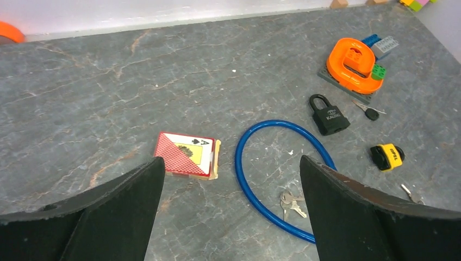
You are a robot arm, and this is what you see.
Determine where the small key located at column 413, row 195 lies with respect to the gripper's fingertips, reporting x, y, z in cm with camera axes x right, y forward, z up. (33.5, 28.2, -10.1)
